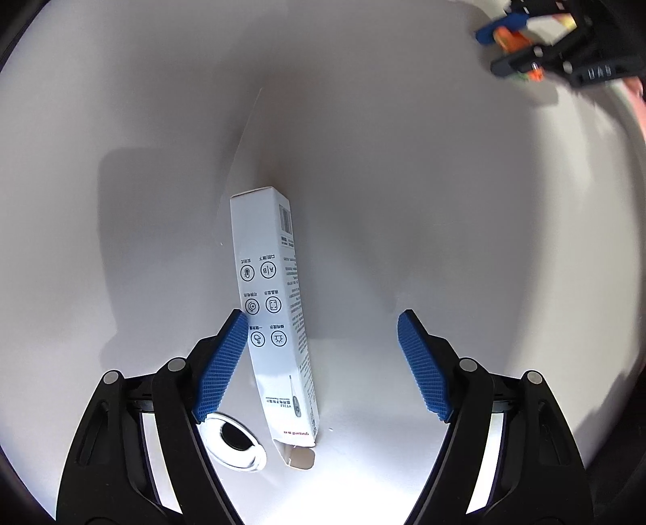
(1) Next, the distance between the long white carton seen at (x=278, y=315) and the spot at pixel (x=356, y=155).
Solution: 0.089 m.
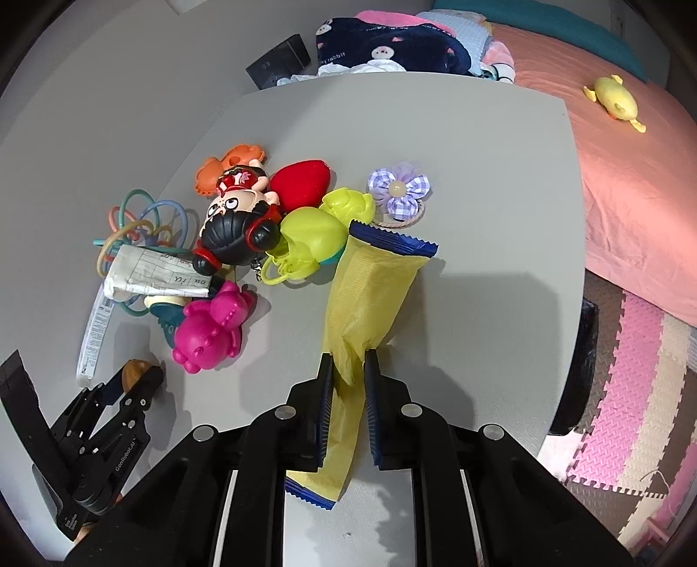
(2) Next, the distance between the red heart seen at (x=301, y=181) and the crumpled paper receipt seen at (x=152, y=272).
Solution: 0.124 m.
